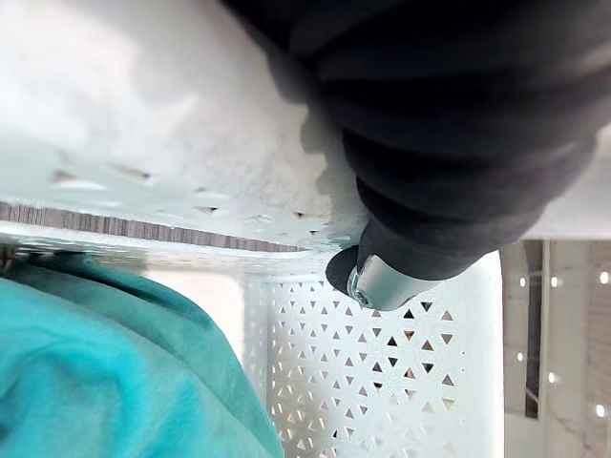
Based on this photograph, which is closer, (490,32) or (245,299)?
(490,32)

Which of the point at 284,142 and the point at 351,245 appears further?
the point at 351,245

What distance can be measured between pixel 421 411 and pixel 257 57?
20.5 cm

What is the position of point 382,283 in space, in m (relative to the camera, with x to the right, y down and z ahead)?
(0.022, 0.014, 0.092)

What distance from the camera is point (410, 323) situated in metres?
0.184

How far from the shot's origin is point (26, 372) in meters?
0.092

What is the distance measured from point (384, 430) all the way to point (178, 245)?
18.0cm

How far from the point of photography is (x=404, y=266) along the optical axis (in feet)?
0.271

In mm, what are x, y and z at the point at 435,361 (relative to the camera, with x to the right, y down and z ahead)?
(73, 73, 174)

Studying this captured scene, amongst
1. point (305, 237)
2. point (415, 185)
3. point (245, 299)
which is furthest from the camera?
point (245, 299)

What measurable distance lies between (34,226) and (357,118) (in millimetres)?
98

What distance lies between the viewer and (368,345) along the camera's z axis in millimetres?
200

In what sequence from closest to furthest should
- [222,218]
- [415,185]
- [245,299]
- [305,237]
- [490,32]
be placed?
[490,32]
[415,185]
[222,218]
[305,237]
[245,299]

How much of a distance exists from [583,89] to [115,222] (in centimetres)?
11.8

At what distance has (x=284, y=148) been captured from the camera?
0.064 meters

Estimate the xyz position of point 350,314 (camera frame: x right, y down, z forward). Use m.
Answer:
(0.026, 0.055, 0.210)

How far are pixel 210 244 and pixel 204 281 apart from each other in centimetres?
13.6

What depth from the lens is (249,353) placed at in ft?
0.883

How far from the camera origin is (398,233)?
0.072 m

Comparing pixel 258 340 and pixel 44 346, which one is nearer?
pixel 44 346

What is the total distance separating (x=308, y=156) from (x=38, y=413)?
0.384 ft

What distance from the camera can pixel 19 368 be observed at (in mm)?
91

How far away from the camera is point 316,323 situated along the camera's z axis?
0.758ft
